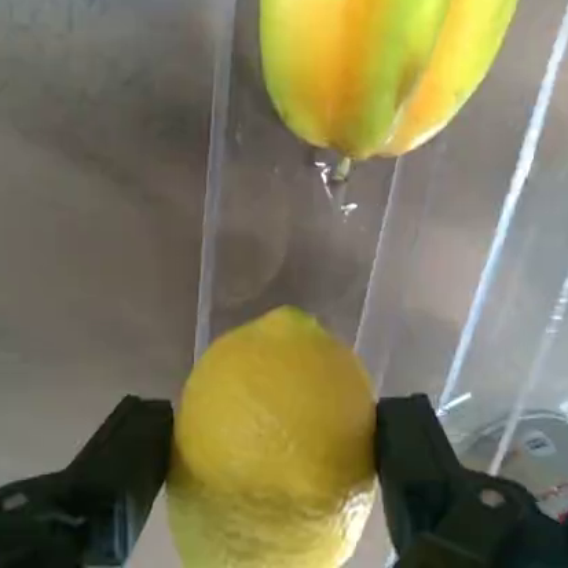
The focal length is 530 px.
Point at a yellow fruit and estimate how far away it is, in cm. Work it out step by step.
Pixel: (271, 472)
Edge pixels: (175, 437), (372, 437)
Span in pixels = 372 - 175 = 197 px
Physical span ≈ 4.7 cm
Depth = focal length * physical span / span in pixels = 530 * 4.7 / 197 = 12.6 cm
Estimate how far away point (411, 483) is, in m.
0.103
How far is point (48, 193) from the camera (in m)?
0.187
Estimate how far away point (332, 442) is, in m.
0.121
